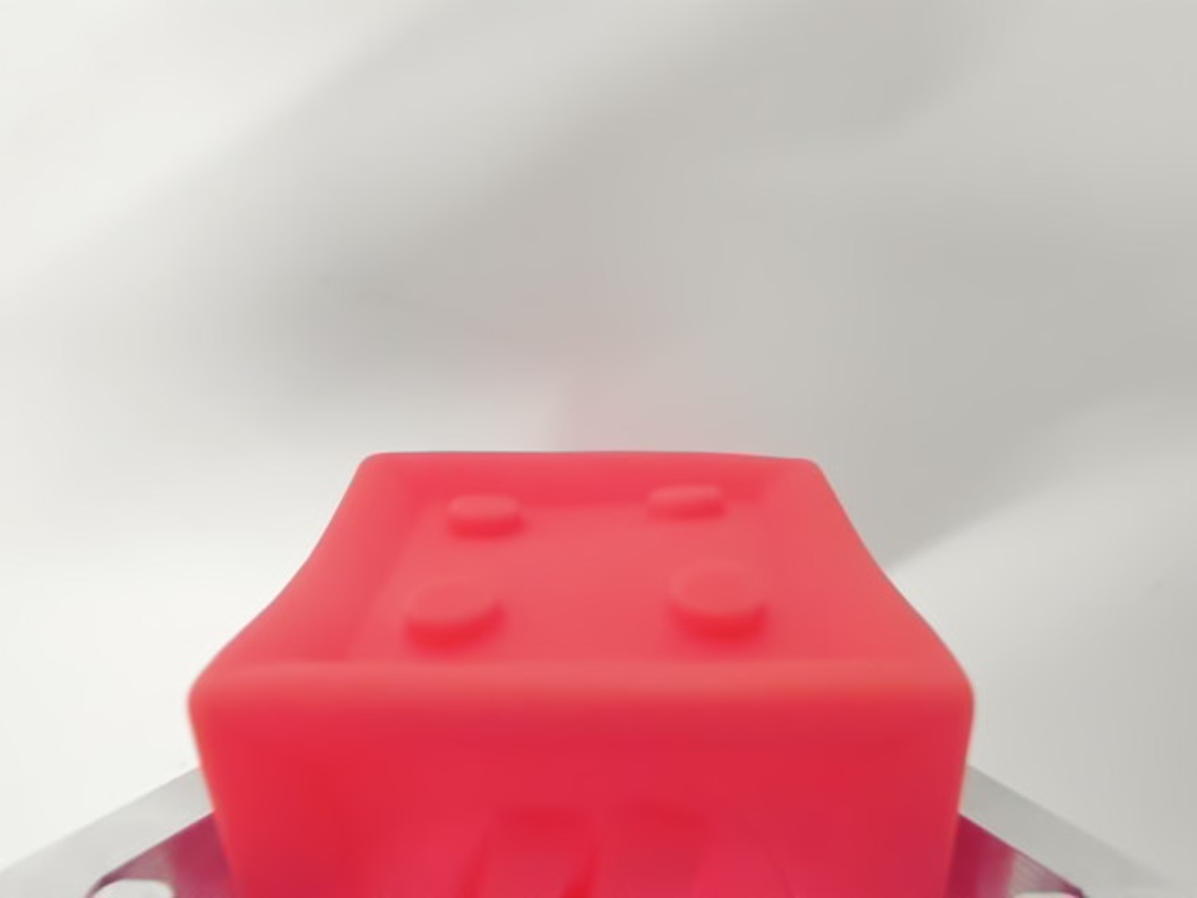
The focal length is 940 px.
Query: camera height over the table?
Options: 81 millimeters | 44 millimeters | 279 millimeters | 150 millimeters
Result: 150 millimeters
